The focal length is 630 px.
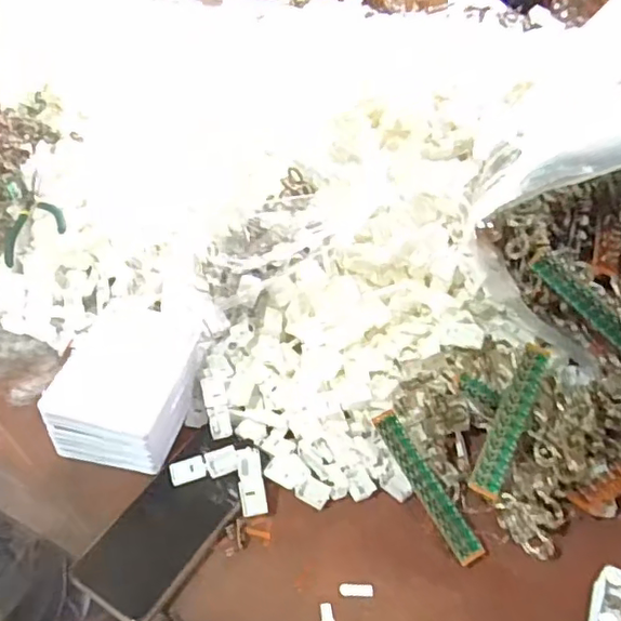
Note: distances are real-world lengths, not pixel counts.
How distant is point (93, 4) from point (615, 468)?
1.20 metres

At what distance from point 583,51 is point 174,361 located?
0.55m

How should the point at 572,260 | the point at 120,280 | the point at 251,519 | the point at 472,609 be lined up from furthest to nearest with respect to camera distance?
the point at 120,280 > the point at 572,260 > the point at 251,519 > the point at 472,609

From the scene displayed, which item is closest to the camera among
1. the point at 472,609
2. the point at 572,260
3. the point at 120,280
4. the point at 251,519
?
the point at 472,609

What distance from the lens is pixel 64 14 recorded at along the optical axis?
3.776ft

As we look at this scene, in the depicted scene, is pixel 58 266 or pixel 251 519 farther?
pixel 58 266

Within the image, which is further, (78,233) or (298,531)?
(78,233)

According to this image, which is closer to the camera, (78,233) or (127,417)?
(127,417)

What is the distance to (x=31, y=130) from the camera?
2.732 ft

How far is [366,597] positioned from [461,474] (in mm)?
125

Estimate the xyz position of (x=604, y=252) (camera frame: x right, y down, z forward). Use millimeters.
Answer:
(267, -53, 572)

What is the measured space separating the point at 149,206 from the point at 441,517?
487 mm

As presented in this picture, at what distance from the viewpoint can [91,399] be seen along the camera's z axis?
524mm

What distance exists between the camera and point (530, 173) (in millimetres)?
552

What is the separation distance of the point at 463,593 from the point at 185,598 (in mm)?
205

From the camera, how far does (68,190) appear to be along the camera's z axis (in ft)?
2.47

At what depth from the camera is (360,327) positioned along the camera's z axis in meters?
0.57

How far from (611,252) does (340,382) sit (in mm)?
272

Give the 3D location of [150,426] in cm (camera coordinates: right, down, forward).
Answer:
(-12.8, 9.3, 50.3)

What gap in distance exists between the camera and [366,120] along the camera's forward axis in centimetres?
73.2

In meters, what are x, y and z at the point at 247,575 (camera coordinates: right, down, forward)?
(-0.048, 0.200, 0.474)

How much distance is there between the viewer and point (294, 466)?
0.53 metres

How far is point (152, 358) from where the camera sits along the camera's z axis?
554mm
